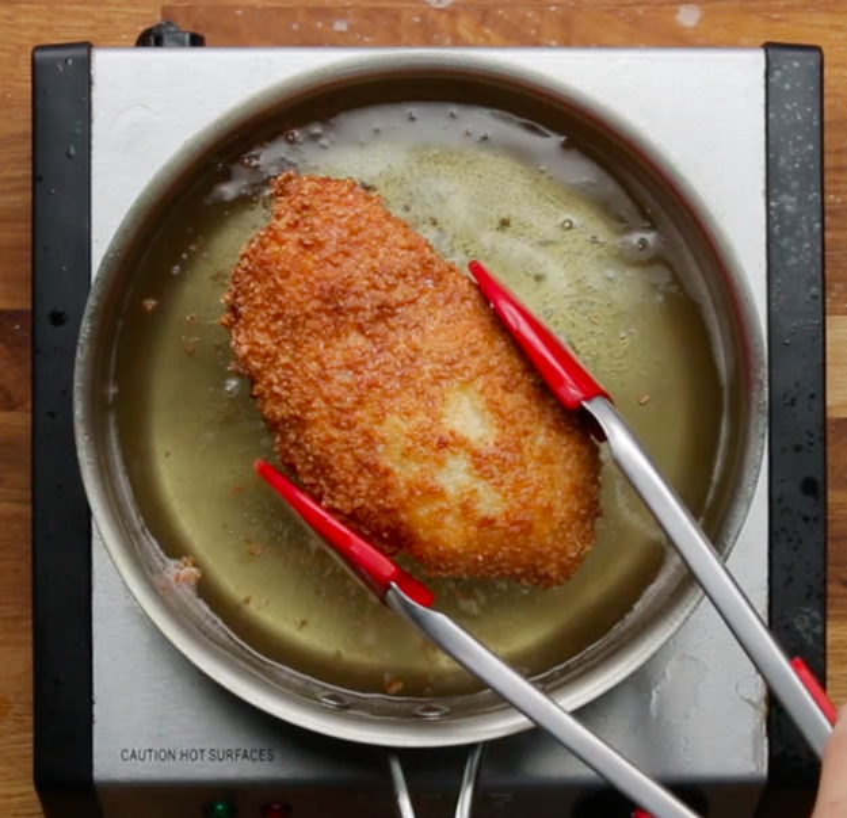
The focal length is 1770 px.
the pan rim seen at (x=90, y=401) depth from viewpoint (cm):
63.8
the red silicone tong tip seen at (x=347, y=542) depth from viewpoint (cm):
63.3
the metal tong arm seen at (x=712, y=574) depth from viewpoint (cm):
59.7
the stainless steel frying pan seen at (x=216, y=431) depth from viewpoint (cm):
68.5
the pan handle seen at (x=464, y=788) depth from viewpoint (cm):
64.1
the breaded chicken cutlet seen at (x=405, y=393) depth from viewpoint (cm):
63.2
